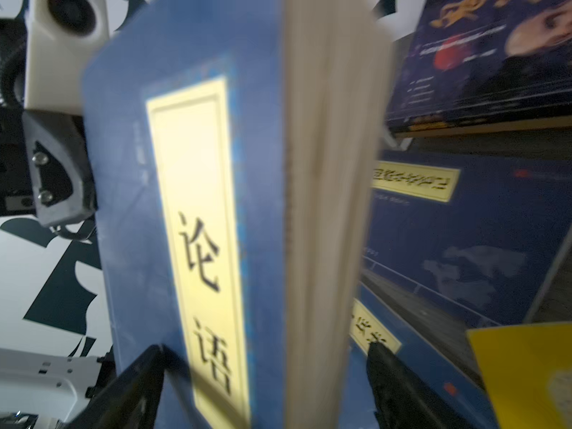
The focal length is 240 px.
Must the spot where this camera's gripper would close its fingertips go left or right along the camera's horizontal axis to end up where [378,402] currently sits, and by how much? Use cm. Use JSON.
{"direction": "right", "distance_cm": 4.0}

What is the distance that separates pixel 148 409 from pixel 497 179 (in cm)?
27.6

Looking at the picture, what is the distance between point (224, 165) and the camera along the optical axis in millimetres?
50

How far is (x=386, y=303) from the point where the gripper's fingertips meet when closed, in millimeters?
193

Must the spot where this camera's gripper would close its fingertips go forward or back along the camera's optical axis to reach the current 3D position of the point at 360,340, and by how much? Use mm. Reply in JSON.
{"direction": "forward", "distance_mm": 147}

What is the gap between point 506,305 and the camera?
0.185 meters

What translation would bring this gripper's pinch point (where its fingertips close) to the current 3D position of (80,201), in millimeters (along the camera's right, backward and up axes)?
(-92, -17, 57)

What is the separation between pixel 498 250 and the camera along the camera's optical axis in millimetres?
202

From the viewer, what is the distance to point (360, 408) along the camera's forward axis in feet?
0.693

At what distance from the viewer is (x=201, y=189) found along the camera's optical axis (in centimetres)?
5.5

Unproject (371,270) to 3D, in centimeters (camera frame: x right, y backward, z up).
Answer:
(9.2, -27.3, -5.8)

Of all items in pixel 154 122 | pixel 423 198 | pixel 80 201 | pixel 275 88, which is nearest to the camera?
pixel 275 88

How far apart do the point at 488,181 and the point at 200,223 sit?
25.4 centimetres

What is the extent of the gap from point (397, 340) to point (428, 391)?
171mm

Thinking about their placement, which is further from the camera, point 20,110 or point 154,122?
point 20,110

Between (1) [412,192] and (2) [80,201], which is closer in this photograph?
(2) [80,201]

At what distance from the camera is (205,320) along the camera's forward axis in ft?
0.216

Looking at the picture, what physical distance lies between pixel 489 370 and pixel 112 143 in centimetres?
23.7

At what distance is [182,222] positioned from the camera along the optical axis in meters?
0.063

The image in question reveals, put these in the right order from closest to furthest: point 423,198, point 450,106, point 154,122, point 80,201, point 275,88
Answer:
point 275,88 < point 154,122 < point 80,201 < point 450,106 < point 423,198

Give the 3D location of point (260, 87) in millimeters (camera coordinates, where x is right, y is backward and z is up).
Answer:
(-5, -43, 21)

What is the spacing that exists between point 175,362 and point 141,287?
2.8cm

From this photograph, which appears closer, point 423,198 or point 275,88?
point 275,88

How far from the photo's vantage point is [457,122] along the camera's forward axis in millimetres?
242

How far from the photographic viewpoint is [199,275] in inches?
2.47

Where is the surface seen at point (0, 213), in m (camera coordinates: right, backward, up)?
(-0.179, -0.136, 0.001)

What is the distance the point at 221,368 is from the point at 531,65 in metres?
0.278
